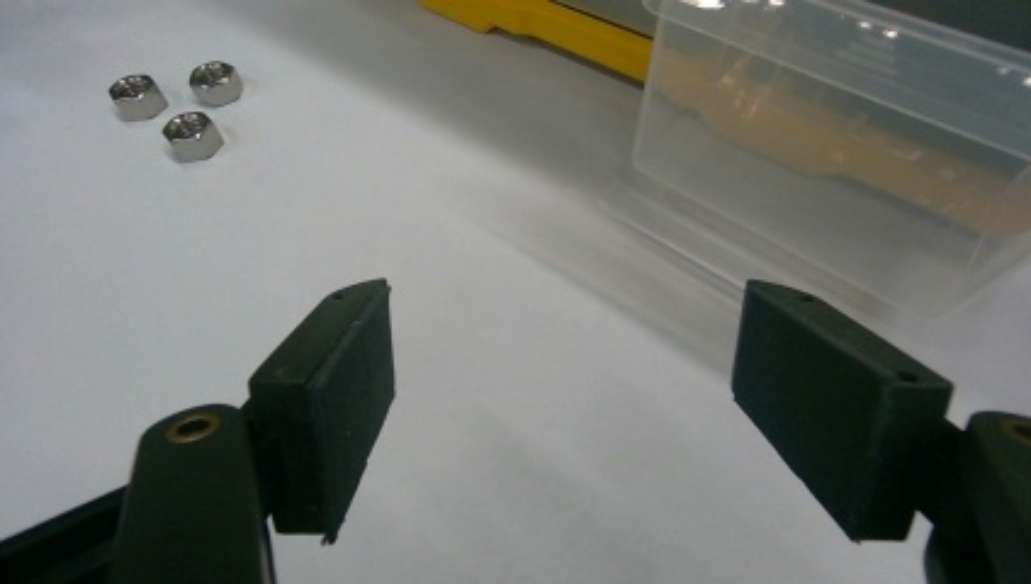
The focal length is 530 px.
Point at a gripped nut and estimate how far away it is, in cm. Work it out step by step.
Pixel: (217, 81)
Endpoints: (193, 91), (239, 75)
Apparent span = sqrt((239 - 193)^2 + (91 - 75)^2) = 49 px
Real span: about 2.3 cm
Depth = focal length * real span / apparent span = 530 * 2.3 / 49 = 24.9 cm
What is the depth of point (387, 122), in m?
0.26
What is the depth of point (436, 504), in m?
0.16
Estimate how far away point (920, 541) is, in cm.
14.7
